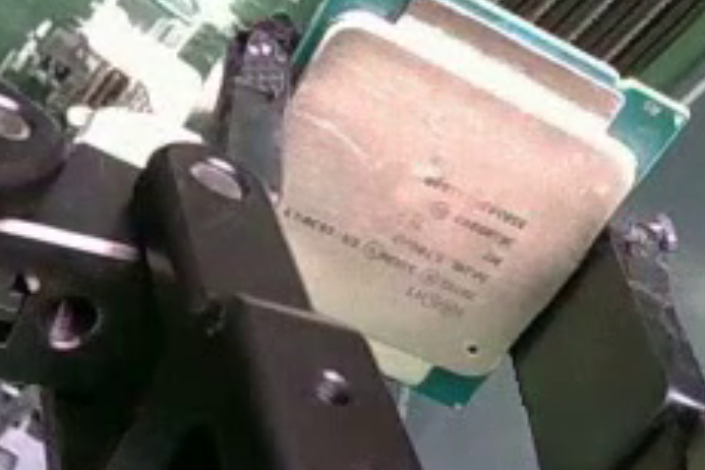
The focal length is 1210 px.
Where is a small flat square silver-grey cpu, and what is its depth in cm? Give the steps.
Pixel: (456, 212)
Edge pixels: (286, 102), (577, 263)
Apparent span = sqrt((577 - 286)^2 + (263 - 102)^2) = 333 px
True span: about 4.3 cm
Depth = focal length * true span / apparent span = 1210 * 4.3 / 333 = 15.6 cm
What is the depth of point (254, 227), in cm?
10.9
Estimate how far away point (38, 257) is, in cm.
10.4
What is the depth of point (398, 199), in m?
0.148
